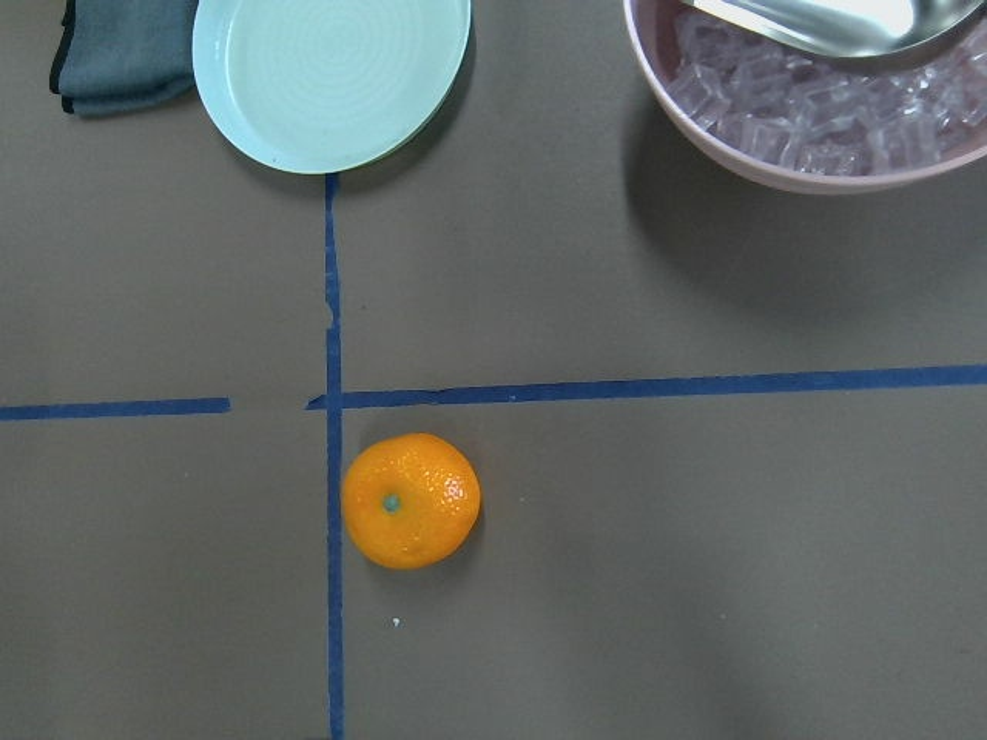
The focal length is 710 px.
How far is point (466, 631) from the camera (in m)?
0.415
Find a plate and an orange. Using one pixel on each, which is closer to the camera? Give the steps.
Plate: at (316, 85), depth ≈ 45.8 cm
Orange: at (409, 486), depth ≈ 37.3 cm
Depths: 37.3 < 45.8
Closer: orange
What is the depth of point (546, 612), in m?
0.405
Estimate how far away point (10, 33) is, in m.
0.521
